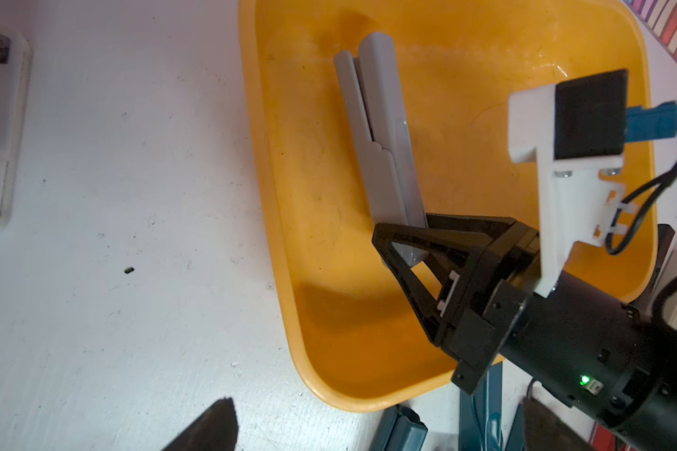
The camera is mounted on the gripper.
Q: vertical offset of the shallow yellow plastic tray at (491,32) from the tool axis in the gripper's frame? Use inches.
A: 4.7 in up
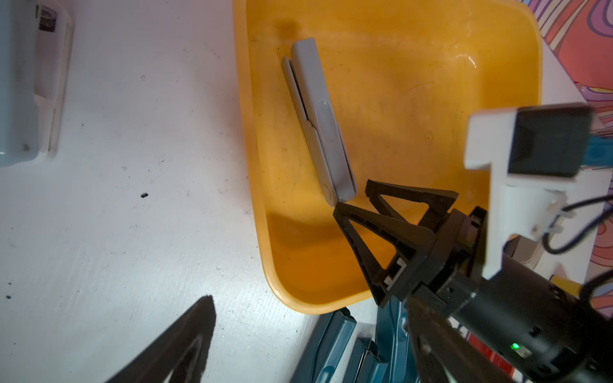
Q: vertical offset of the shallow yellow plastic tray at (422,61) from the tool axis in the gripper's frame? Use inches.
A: 3.9 in up
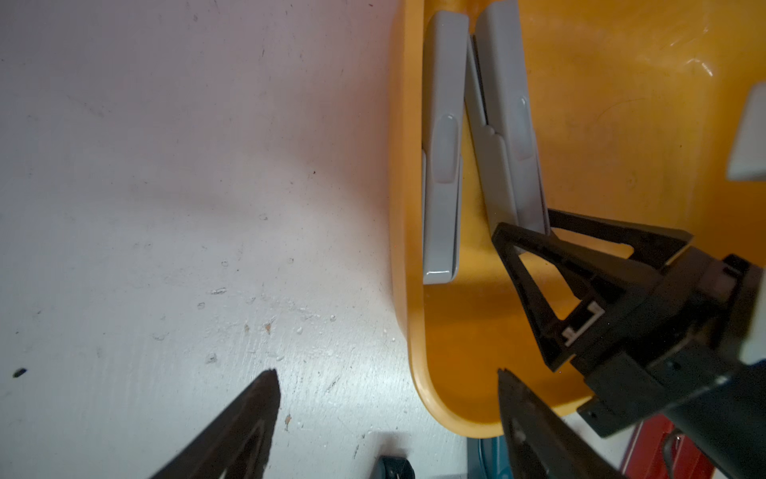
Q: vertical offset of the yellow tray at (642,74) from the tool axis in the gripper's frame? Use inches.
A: 4.0 in up
